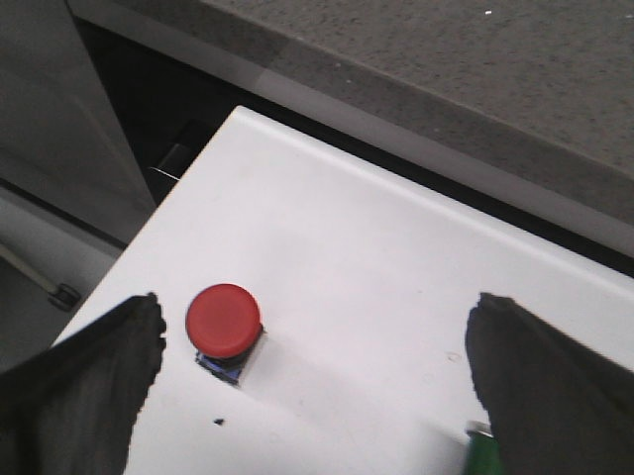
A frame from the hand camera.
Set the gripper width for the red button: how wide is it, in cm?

3.7

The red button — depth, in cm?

24.7

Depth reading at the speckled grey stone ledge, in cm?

31.6

